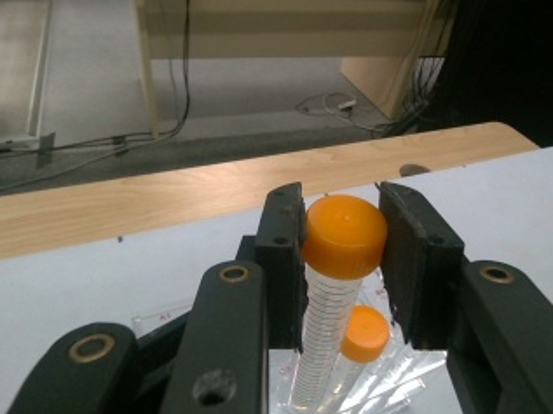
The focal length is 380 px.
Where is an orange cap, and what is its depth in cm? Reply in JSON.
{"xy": [330, 257], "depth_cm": 9.6}
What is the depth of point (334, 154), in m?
0.488
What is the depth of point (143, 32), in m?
1.280
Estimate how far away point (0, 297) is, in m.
0.266
